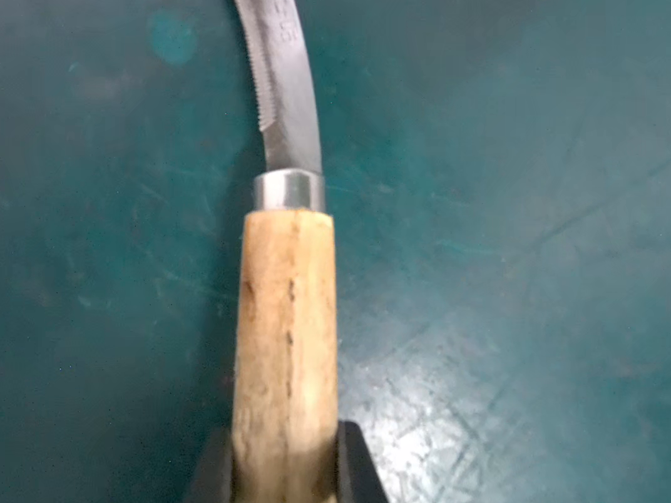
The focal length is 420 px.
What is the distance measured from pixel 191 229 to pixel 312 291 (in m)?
0.035

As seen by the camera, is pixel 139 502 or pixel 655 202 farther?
pixel 655 202

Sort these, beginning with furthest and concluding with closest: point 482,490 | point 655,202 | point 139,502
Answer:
1. point 655,202
2. point 482,490
3. point 139,502

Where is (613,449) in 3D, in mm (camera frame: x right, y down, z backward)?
(70, 47, -122)

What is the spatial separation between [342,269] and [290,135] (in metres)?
0.033

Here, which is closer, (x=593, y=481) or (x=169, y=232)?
(x=169, y=232)

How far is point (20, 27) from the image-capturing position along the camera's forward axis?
0.089 m

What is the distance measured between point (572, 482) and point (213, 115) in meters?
0.125

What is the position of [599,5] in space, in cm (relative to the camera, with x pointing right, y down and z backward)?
(7.9, -7.1, -13.5)

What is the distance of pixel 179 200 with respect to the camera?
0.097m

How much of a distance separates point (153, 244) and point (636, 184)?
13.4cm

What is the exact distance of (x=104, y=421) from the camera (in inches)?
3.52

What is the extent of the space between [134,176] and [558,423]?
0.121 metres

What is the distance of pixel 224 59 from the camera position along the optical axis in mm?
103

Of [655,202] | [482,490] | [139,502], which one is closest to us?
[139,502]

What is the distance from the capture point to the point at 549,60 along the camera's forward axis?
0.128 metres

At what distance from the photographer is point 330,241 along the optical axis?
0.088 metres

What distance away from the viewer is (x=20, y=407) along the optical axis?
0.085 metres

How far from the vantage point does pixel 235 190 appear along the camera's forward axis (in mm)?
101

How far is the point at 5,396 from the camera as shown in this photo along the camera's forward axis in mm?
84

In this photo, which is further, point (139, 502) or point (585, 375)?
point (585, 375)

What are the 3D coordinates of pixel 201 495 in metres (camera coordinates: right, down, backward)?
(-0.022, 0.037, -0.068)

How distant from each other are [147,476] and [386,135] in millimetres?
96
